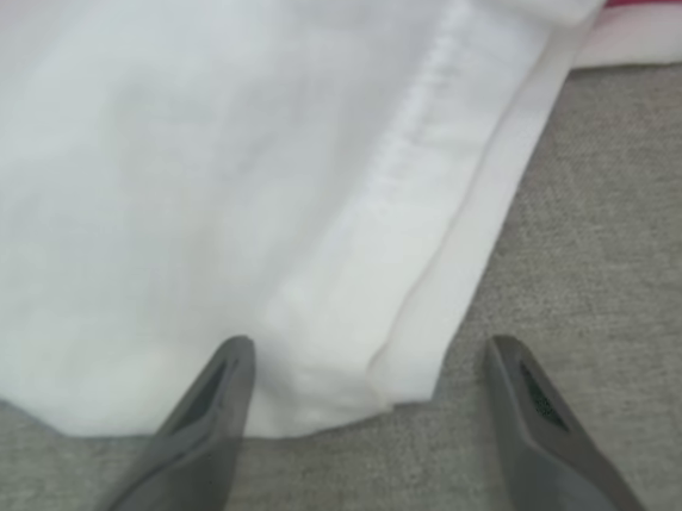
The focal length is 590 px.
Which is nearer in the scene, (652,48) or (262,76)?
(262,76)

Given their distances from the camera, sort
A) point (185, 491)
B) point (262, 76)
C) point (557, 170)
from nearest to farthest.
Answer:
point (185, 491) < point (262, 76) < point (557, 170)

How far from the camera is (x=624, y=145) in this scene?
120 mm

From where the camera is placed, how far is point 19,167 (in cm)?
9.0

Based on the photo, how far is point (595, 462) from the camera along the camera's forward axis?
0.071m

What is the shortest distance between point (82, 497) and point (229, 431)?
31 millimetres

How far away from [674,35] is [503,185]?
65mm

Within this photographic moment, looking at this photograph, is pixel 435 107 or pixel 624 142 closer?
pixel 435 107

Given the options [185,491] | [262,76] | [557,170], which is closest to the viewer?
[185,491]

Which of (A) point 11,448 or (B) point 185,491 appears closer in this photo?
(B) point 185,491

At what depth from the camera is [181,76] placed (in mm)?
93

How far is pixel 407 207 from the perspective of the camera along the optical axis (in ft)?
0.325

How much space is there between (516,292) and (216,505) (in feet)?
0.203

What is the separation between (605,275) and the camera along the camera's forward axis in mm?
105

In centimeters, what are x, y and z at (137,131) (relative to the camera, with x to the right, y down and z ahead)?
(-3.1, -1.9, 9.2)

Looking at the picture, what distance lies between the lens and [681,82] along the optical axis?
12.9 cm

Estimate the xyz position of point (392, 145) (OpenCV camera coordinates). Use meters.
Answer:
(0.009, -0.018, 0.100)

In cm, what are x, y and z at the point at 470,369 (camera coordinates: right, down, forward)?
(2.2, 2.0, 9.8)

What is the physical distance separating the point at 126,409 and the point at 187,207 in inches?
1.34

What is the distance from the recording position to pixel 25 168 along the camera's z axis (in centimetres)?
9.0

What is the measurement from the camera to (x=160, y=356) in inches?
3.76

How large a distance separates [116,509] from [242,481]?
2.7 centimetres
